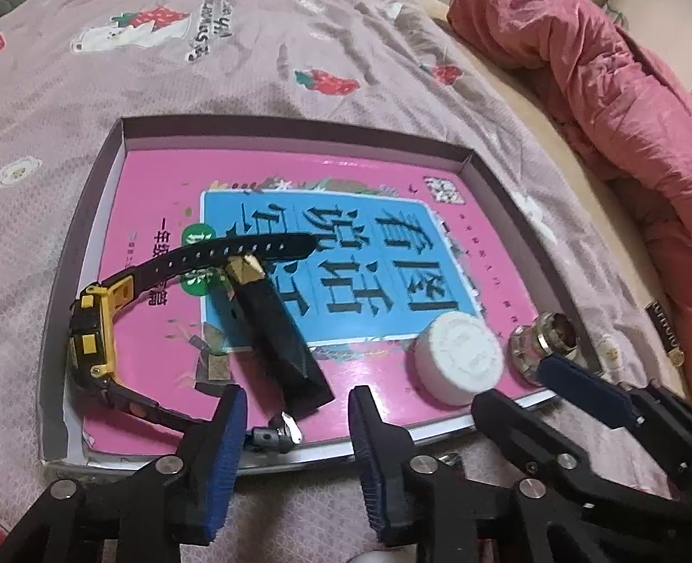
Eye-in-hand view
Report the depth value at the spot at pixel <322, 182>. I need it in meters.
I'd estimate 0.255m.

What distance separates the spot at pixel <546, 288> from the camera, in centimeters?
Its depth is about 24.4cm.

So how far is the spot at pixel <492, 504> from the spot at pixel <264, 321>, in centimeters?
About 11.6cm, straight-line.

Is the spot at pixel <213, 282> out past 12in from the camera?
No

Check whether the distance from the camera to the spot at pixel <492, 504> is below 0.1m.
Yes

